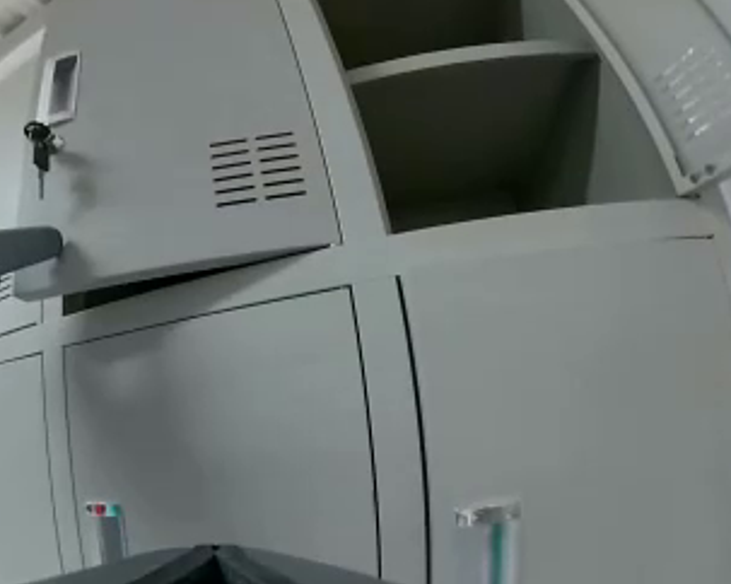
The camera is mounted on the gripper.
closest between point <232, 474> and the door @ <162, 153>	point <232, 474>
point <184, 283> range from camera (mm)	259
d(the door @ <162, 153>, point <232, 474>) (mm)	259
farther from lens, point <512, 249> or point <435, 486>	point <512, 249>
